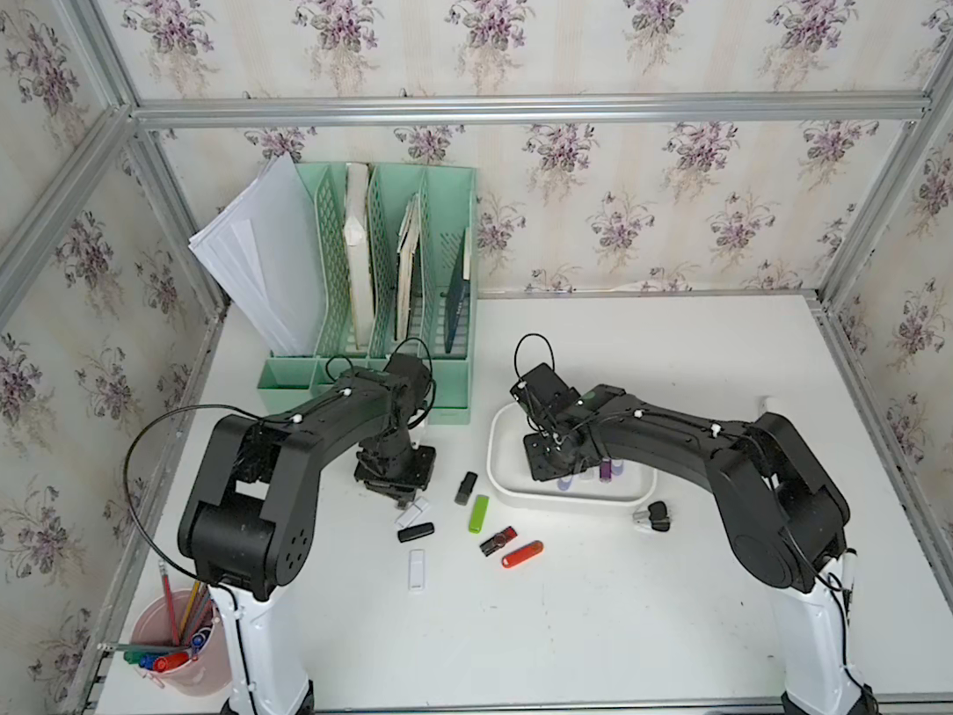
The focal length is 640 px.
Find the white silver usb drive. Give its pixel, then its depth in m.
(378, 546), 0.913 m
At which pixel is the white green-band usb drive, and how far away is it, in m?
(474, 594), 0.871 m
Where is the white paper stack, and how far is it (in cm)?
(266, 248), 96.6 cm
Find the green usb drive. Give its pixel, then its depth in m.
(478, 515), 0.935 m
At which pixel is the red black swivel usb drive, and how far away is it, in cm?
(487, 547), 90.7 cm
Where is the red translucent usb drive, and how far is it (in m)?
(533, 548), 0.915 m
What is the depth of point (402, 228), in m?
1.033
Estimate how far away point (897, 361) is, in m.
1.093
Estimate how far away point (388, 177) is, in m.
1.062
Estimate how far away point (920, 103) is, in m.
0.971
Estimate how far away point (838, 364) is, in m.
1.159
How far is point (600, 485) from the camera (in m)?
0.972
